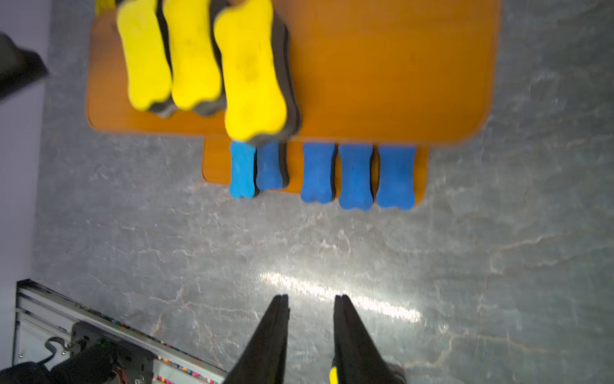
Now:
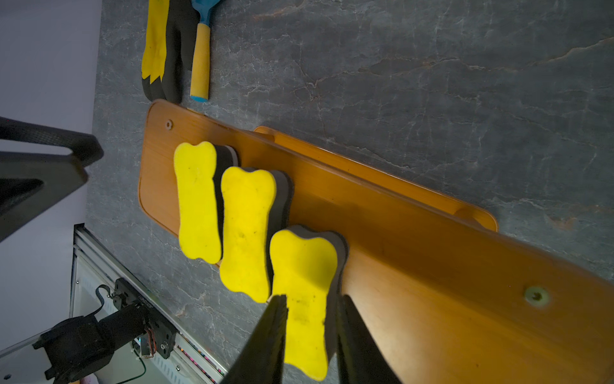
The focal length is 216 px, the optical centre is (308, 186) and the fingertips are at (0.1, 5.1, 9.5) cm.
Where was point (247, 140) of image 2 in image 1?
out of view
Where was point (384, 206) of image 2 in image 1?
out of view
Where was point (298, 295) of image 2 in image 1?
[246, 56]
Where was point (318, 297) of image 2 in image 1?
[263, 43]
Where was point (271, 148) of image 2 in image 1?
out of view
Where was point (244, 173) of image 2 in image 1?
out of view
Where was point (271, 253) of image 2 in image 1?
[217, 37]
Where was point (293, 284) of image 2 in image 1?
[240, 47]
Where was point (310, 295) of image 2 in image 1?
[256, 47]
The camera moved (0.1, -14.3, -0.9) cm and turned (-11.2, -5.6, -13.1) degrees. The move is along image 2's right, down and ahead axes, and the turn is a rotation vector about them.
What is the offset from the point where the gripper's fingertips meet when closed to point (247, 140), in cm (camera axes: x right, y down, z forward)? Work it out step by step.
Match in image 1: out of view, so can't triangulate
Depth by eye ≈ 14.2 cm
Right of the camera = (x − centre x) × depth ÷ focal length = (247 − 308) × 14.2 ÷ 216 = -4.0 cm
Down from the camera = (y − centre y) × depth ÷ focal length = (140 − 186) × 14.2 ÷ 216 = -3.0 cm
Offset = (right, down, depth) − fingertips = (-4.0, -3.0, 14.2) − (0.1, 5.1, 9.5) = (-4.1, -8.1, 4.7) cm
Between the fingers? no
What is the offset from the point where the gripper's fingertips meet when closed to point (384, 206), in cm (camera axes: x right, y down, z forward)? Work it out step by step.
Match in image 1: out of view, so can't triangulate
Depth by eye ≈ 11.0 cm
Right of the camera = (x − centre x) × depth ÷ focal length = (384 − 308) × 11.0 ÷ 216 = 3.9 cm
Down from the camera = (y − centre y) × depth ÷ focal length = (206 − 186) × 11.0 ÷ 216 = 1.0 cm
Offset = (right, down, depth) − fingertips = (3.9, 1.0, 11.0) − (0.1, 5.1, 9.5) = (3.8, -4.1, 1.5) cm
Between the fingers? no
